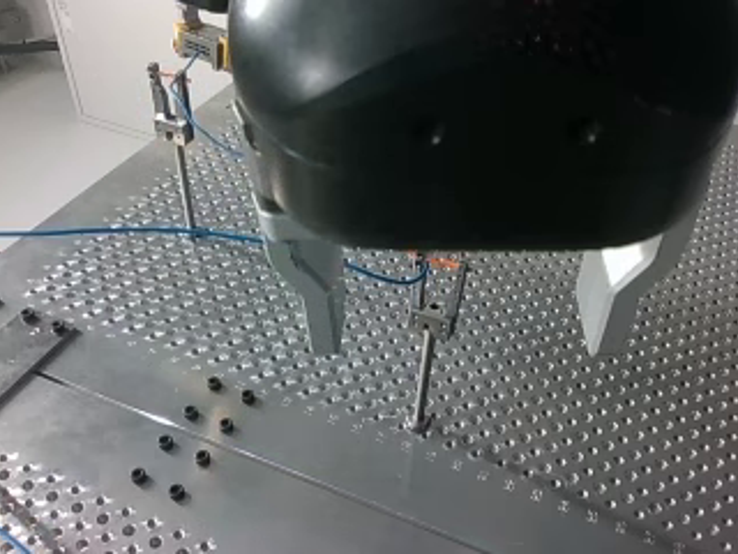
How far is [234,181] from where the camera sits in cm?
76.5

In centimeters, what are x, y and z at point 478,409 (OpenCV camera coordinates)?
(8.6, 10.5, 54.6)

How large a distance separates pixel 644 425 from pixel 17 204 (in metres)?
1.711

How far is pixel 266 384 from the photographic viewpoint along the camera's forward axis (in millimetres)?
557

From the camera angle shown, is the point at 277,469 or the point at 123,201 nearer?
the point at 277,469

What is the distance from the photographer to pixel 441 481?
49.6cm

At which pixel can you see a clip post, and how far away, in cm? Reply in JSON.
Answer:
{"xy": [423, 372], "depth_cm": 49.2}

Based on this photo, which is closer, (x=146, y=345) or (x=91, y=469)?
(x=91, y=469)

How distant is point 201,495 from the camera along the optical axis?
1.581ft

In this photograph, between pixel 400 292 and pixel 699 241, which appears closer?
pixel 400 292

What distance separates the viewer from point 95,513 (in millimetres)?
470

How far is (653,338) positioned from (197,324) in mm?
400

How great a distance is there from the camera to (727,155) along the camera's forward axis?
0.853 meters

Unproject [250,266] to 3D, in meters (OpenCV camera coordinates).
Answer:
(-0.110, -0.010, 0.662)

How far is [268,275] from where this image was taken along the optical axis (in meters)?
0.653

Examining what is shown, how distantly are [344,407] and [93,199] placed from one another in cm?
36.1

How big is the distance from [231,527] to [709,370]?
41.0 centimetres

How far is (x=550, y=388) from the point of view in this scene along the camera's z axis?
0.565 meters
